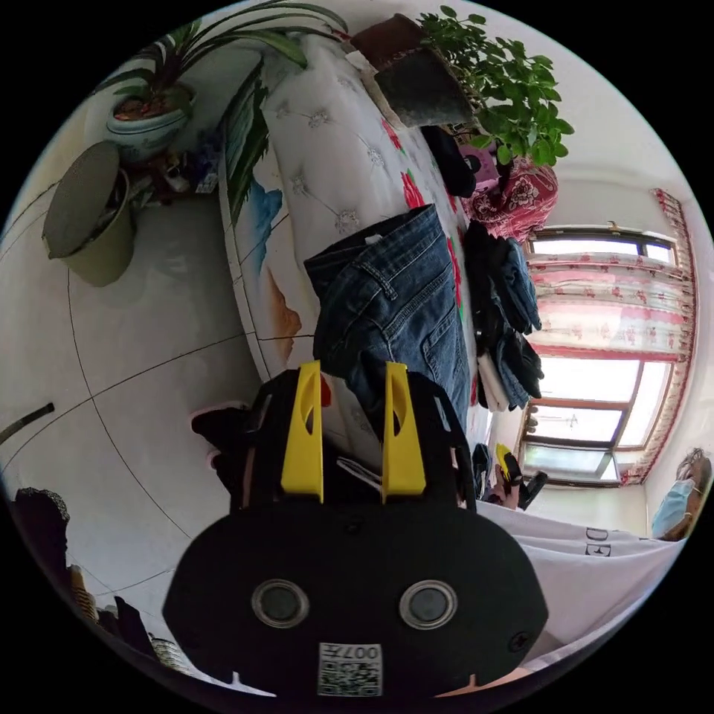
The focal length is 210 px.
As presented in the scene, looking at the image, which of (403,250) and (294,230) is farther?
(294,230)

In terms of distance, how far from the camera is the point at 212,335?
0.80m

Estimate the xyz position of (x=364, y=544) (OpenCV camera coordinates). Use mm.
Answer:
(1, 47, 42)

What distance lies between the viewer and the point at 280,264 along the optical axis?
399 millimetres

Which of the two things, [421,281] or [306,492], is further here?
[421,281]

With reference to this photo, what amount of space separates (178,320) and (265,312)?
1.762ft

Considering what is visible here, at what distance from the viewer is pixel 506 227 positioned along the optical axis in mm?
1119

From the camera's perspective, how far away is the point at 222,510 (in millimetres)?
792

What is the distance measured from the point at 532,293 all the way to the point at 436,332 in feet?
2.41

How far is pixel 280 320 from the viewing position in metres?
0.48

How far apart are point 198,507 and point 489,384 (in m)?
1.59

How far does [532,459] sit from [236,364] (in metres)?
3.90

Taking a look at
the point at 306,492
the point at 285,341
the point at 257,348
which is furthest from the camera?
the point at 257,348

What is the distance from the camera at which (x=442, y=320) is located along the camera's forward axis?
30.6 centimetres

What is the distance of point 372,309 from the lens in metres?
0.22

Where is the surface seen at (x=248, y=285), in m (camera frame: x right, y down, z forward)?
(-0.324, -0.227, 0.541)

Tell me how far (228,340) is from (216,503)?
83.2cm

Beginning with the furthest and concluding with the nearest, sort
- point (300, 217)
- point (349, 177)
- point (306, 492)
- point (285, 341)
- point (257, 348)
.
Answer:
point (257, 348), point (285, 341), point (300, 217), point (349, 177), point (306, 492)

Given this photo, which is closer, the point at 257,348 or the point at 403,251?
the point at 403,251

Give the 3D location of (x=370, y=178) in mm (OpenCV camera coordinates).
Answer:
(17, -269, 235)

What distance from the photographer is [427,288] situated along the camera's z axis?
0.912ft

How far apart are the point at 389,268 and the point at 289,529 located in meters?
0.26

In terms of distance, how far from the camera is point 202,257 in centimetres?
72.6
